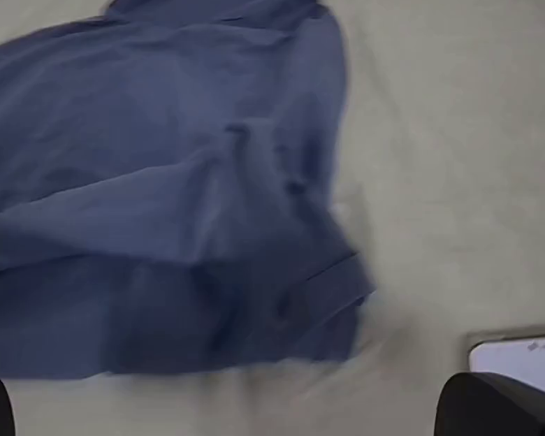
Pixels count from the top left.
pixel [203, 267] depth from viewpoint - 20cm
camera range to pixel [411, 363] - 18cm
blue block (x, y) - No blue block visible
